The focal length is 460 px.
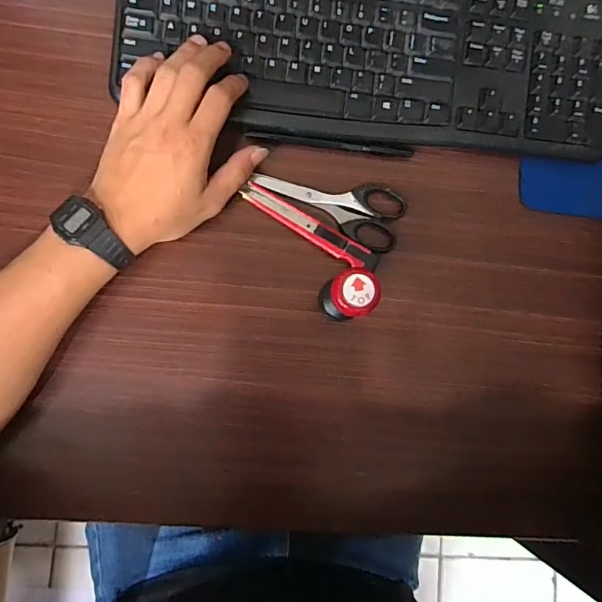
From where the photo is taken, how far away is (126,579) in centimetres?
49.8

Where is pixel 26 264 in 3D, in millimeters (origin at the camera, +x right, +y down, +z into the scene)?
(-196, -26, 328)

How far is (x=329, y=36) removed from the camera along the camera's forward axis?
0.392m

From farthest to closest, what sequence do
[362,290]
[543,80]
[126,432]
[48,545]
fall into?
1. [48,545]
2. [543,80]
3. [126,432]
4. [362,290]

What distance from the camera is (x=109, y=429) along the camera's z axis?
0.367 metres

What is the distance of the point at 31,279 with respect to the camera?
1.061 feet

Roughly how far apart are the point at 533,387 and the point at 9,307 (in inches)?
16.68

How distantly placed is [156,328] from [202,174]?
5.12 inches

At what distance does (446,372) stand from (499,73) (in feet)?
0.882

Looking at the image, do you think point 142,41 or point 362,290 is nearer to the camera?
point 362,290

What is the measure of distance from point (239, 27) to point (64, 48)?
0.561 feet

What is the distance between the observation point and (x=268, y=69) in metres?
0.388

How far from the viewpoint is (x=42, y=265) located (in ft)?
1.069

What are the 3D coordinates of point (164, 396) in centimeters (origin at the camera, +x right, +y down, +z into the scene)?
(-11.3, 7.8, 37.7)

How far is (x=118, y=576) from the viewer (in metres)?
0.503

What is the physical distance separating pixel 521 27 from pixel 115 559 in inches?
26.40

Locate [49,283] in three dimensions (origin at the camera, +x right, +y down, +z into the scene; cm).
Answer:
(-17.9, -1.3, 32.6)

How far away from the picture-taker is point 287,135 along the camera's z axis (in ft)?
1.314

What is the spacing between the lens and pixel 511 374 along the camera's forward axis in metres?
0.406

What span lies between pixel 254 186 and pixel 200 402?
189mm

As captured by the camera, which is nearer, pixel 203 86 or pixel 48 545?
pixel 203 86

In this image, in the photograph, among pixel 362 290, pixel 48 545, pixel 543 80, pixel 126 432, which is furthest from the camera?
pixel 48 545

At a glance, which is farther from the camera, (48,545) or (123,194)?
(48,545)
